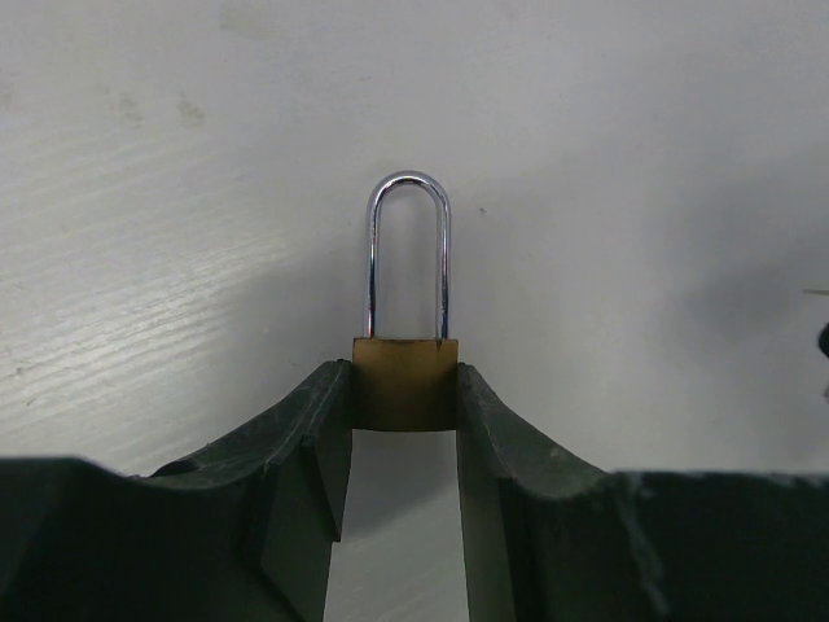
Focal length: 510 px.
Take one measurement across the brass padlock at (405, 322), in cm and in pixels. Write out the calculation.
True span ≈ 8.0 cm
Opposite edges: (405, 171), (405, 430)
Span in the image = 430 - 171 = 259 px
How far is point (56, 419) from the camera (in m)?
0.135
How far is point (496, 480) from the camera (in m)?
0.066
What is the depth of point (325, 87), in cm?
15.4
